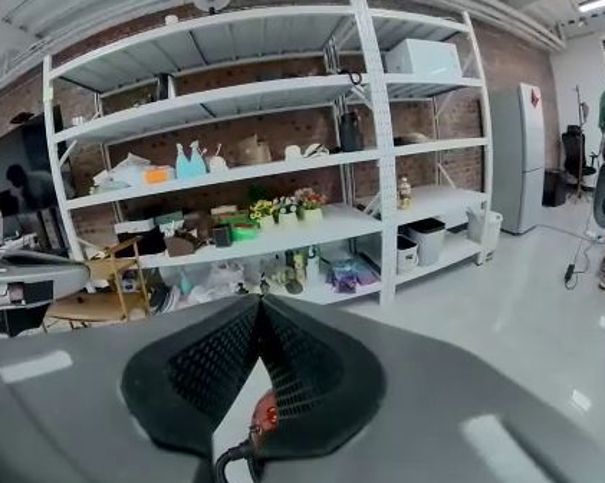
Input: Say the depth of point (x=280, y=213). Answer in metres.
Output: roughly 1.369 m
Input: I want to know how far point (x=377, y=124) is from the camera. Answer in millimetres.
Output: roughly 1041 mm
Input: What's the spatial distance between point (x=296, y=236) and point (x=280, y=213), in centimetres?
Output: roughly 23.3 cm
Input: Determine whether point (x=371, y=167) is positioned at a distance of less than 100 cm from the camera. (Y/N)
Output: N
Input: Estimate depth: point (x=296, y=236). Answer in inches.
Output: roughly 48.1 in
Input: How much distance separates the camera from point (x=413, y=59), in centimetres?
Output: roughly 99.6 cm
